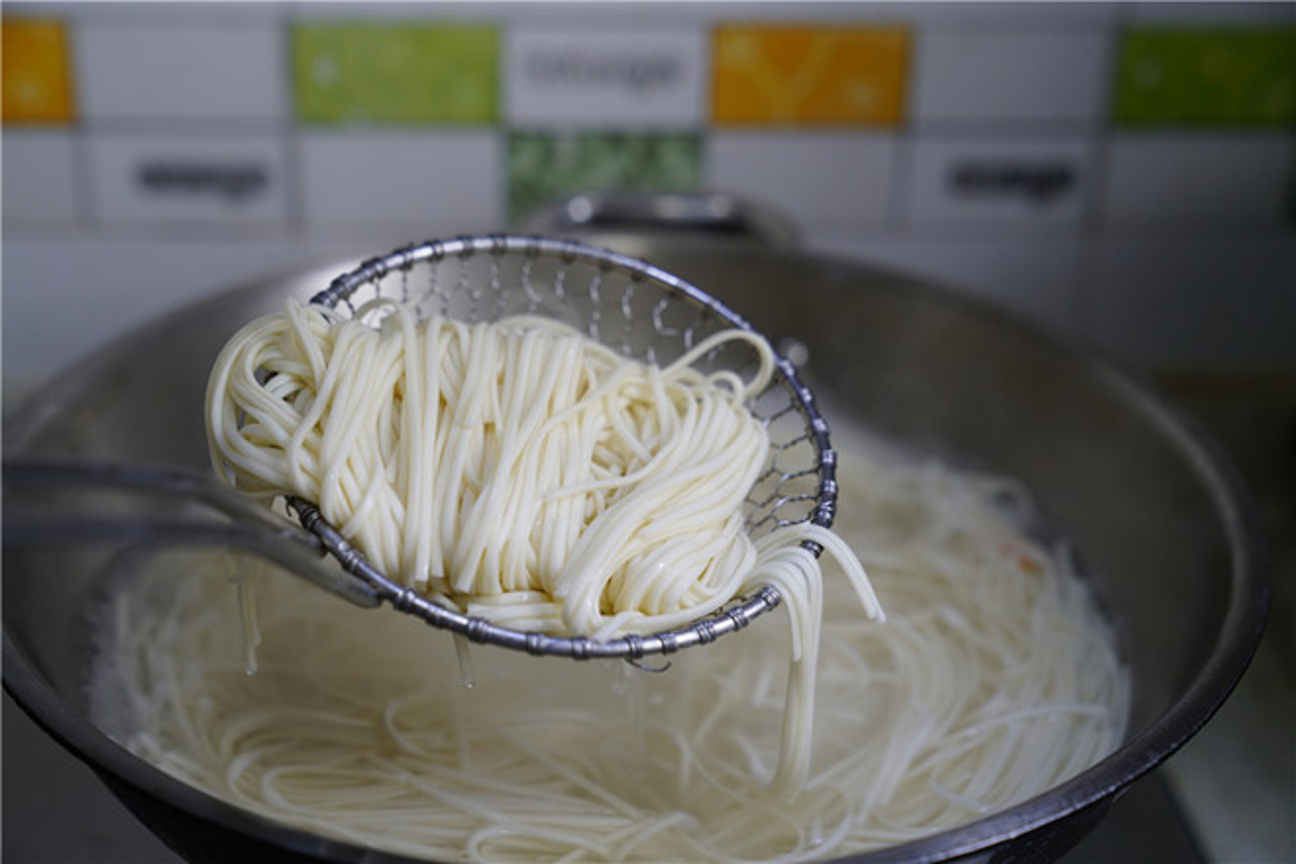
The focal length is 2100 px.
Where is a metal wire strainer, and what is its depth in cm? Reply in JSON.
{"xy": [623, 326], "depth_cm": 68.7}
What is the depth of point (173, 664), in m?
0.68
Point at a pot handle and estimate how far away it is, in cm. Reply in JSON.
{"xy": [668, 216], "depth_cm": 81.9}
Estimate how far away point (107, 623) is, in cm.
68.8
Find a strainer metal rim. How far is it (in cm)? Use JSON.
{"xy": [540, 639], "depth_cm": 55.3}
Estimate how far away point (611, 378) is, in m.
0.62
